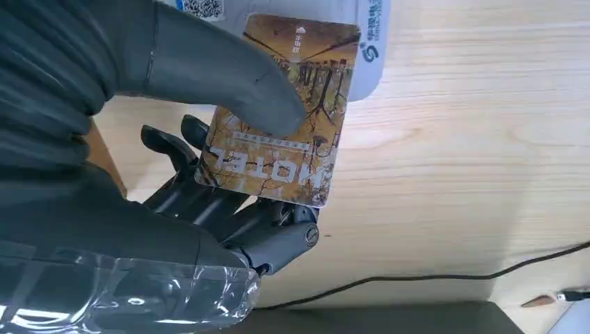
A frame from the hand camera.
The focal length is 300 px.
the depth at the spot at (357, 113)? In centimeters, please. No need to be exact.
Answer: About 26 centimetres.
